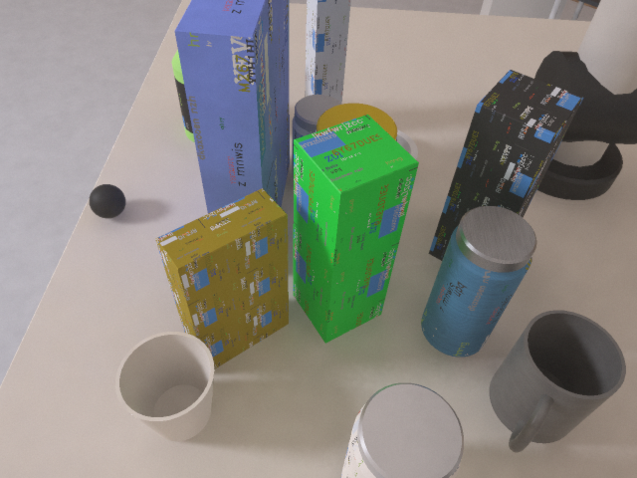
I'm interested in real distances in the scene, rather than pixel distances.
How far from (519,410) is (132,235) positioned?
0.439 metres

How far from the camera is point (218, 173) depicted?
45.0 centimetres

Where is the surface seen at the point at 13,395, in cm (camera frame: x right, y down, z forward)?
(-27.5, 14.1, 46.4)

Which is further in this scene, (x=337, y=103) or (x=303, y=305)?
(x=337, y=103)

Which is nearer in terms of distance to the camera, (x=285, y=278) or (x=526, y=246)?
(x=526, y=246)

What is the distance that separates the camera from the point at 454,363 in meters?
0.501

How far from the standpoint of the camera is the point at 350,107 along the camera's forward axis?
521 millimetres

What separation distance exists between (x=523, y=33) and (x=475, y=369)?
69.7 centimetres

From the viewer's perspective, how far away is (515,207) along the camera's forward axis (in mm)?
476

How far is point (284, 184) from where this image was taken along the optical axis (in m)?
0.637

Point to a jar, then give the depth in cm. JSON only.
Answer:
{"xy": [477, 279], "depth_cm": 40.8}

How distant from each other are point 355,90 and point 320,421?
52.0 cm

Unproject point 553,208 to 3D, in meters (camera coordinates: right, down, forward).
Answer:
(0.295, -0.038, 0.645)

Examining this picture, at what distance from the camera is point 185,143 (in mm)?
697

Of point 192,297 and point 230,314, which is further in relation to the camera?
point 230,314

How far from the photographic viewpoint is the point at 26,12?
2464mm

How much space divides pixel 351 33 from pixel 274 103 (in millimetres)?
498

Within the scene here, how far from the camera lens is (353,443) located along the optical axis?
0.340m
